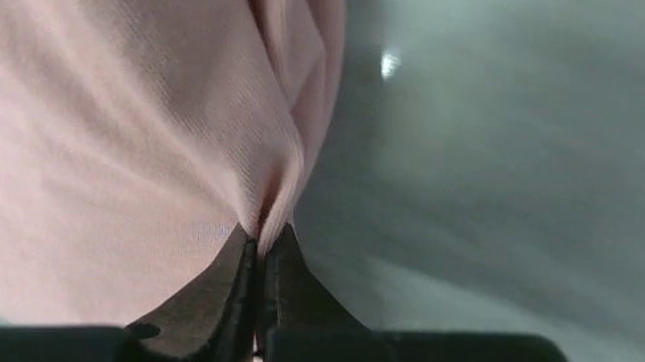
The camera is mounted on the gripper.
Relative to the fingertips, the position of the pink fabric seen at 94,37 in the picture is higher.
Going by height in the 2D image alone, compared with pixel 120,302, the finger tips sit higher.
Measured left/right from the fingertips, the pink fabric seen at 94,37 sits 40 mm to the left.
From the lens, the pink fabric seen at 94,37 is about 125 mm away.
